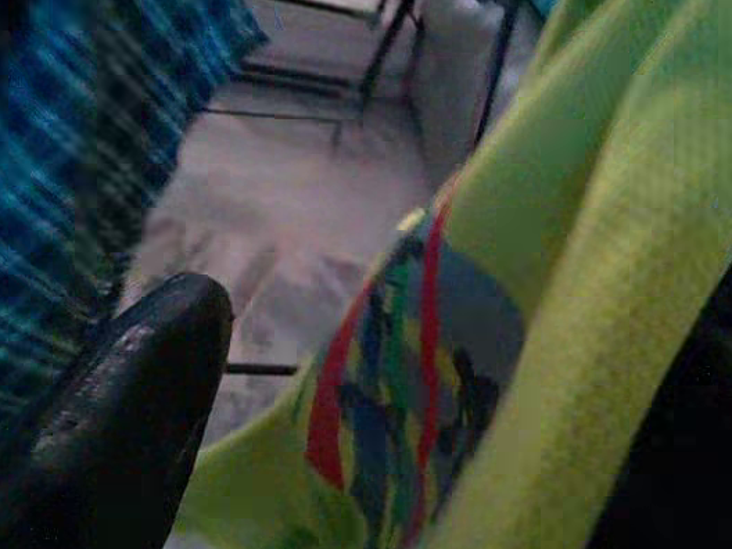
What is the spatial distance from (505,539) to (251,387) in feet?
2.46

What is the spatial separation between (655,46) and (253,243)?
89.2 cm

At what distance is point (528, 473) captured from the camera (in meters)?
0.06

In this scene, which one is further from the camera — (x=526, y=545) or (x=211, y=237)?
(x=211, y=237)

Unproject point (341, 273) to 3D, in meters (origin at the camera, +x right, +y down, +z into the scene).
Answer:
(-0.041, -0.001, 0.941)

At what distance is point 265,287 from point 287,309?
0.171ft

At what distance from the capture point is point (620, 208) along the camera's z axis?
0.06 metres

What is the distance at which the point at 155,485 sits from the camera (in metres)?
0.07

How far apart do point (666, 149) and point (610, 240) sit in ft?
0.04

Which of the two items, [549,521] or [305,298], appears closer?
[549,521]

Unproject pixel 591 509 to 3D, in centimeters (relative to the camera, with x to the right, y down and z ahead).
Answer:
(2.5, 2.6, 6.3)

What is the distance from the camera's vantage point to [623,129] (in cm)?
6.3

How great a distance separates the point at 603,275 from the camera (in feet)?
0.20

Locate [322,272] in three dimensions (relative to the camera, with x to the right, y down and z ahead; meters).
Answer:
(-0.073, -0.003, 0.932)

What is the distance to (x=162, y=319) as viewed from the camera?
76 mm

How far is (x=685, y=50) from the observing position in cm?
6.4

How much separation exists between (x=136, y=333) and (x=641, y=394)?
0.06m

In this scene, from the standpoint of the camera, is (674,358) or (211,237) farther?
(211,237)

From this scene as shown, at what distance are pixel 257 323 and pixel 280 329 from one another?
0.04 m

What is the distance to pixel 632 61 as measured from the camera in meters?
0.07

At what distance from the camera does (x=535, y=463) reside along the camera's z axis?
0.06 m
